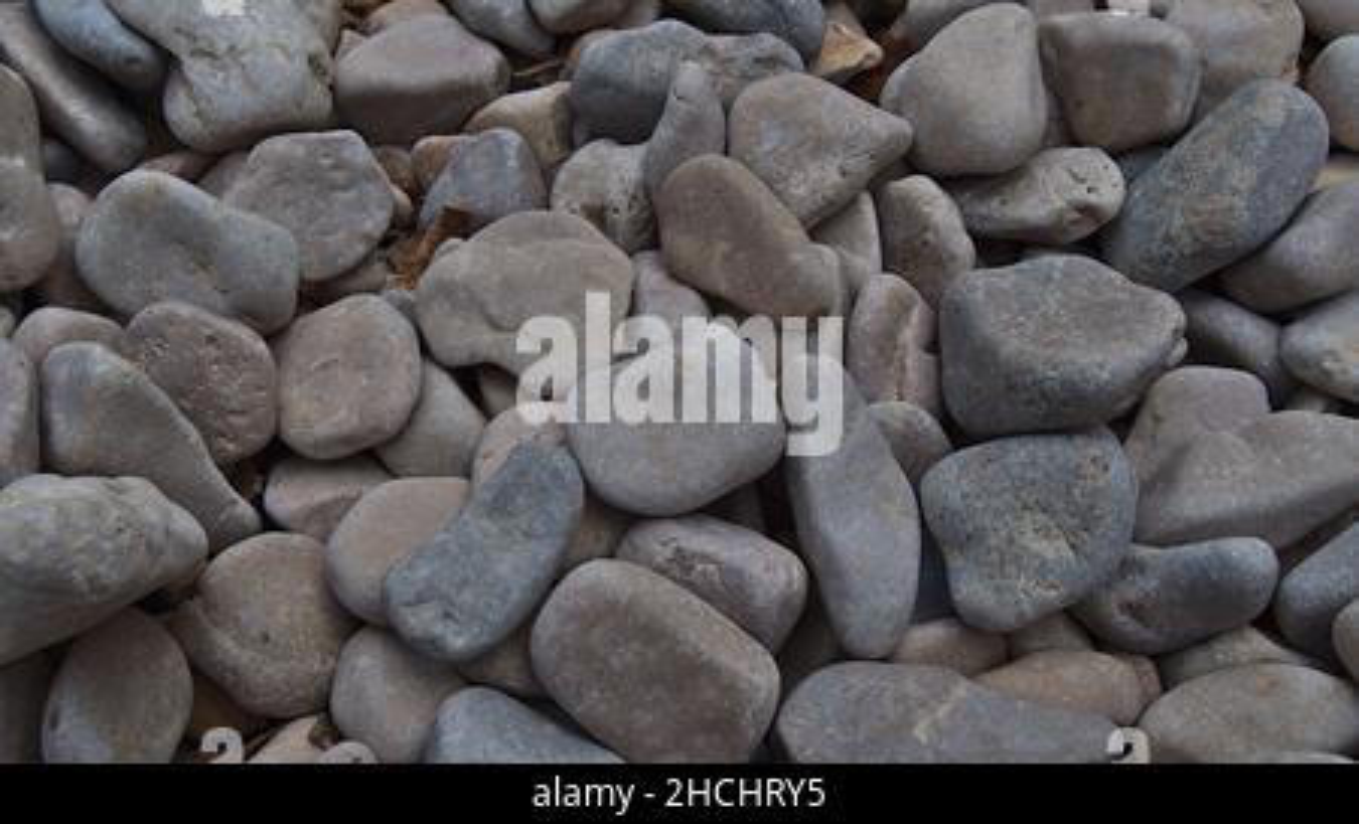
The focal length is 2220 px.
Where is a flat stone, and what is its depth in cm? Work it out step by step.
Location: (928, 722)
Endpoints: (780, 710), (1109, 734)
Apparent span = sqrt((1109 - 780)^2 + (734 - 710)^2) = 330 px
Physical span: about 8.0 cm
Distance from the camera = focal length * physical span / apparent span = 2220 * 8.0 / 330 = 53.8 cm
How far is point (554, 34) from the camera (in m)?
0.666
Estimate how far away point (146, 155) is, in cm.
63.9
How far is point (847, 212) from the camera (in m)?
0.628
